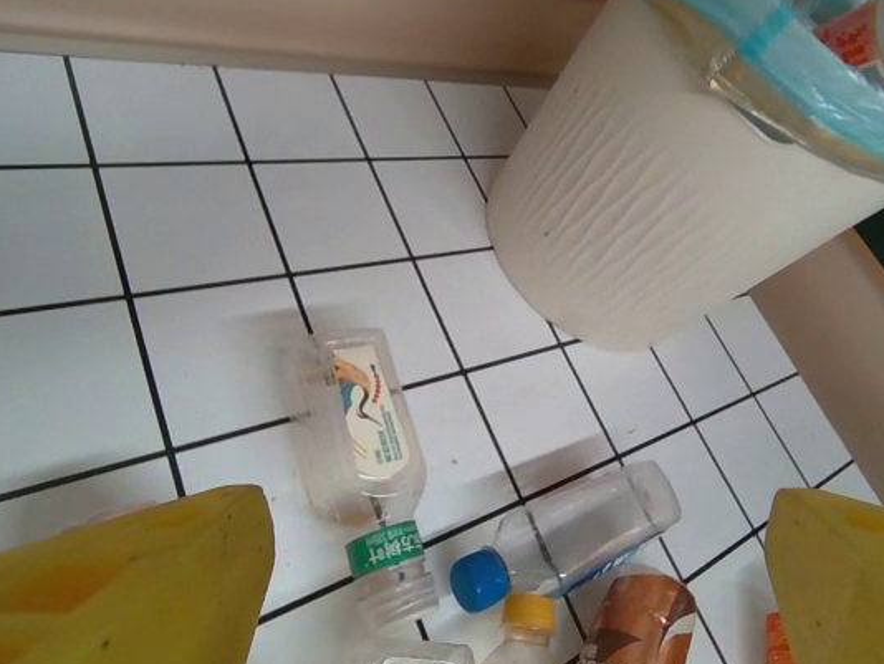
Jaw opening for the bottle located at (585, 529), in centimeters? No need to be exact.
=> 6
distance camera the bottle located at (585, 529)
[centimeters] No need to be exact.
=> 43
